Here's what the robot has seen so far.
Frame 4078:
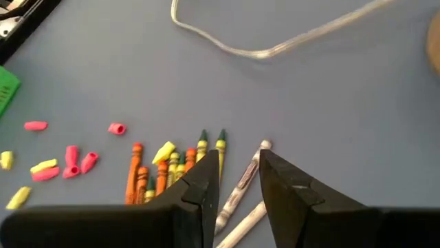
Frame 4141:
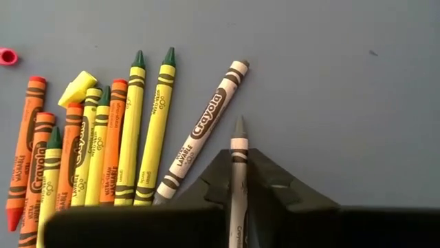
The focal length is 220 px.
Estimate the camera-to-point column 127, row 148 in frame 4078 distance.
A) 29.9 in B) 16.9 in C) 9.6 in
C)
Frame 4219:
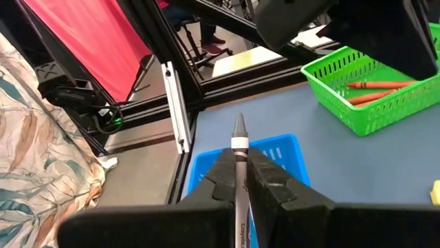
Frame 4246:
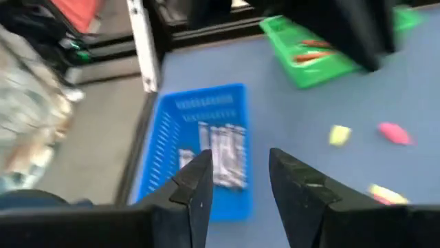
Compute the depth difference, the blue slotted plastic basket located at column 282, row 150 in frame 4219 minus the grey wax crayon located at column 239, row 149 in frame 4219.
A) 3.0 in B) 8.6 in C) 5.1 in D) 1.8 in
C)
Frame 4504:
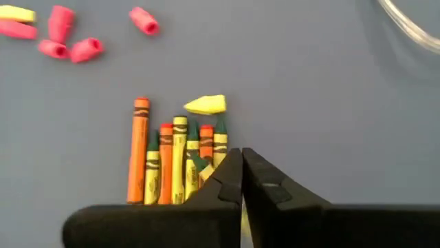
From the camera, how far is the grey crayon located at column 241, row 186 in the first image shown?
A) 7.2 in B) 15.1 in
A)
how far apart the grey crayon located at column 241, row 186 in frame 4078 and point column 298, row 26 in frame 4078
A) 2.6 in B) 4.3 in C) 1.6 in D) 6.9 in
D)
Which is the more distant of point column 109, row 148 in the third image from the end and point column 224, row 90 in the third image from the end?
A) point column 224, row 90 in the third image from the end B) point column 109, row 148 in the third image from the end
B)
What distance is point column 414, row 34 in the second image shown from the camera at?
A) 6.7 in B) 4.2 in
B)
